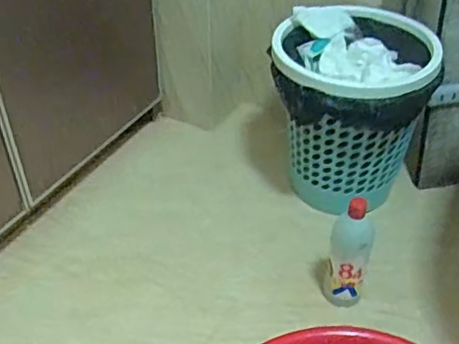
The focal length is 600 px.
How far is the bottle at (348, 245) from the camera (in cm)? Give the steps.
Edge pixels: (361, 197), (337, 305)
True size ≈ 16.4 cm
Size in pixels = √((361 - 337)² + (305 - 197)²) = 111 px
Distance from the camera = focal length · true size / size in pixels = 600 · 16.4 / 111 = 88.6 cm
